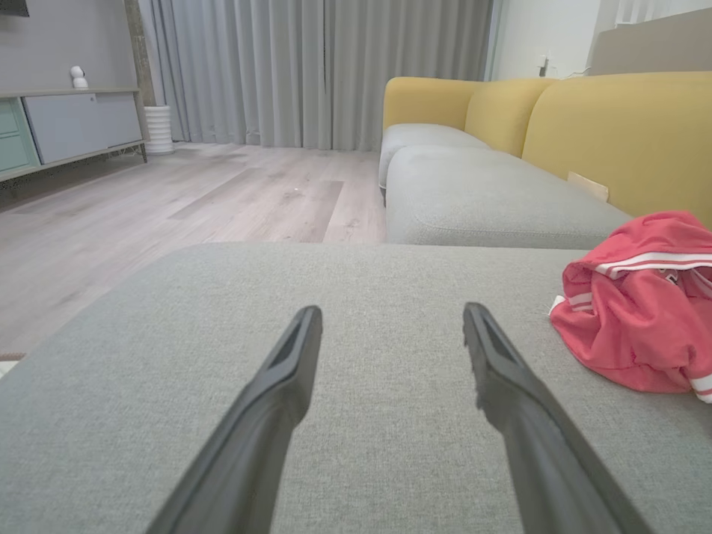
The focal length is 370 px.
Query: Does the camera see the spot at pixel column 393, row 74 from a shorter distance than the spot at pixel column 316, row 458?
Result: No
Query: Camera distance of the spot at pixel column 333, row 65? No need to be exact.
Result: 357 centimeters
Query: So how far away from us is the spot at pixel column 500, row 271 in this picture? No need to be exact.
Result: 43 centimeters
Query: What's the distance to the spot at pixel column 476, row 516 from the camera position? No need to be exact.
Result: 19 centimeters
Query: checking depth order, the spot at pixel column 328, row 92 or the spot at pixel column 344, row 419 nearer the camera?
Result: The spot at pixel column 344, row 419
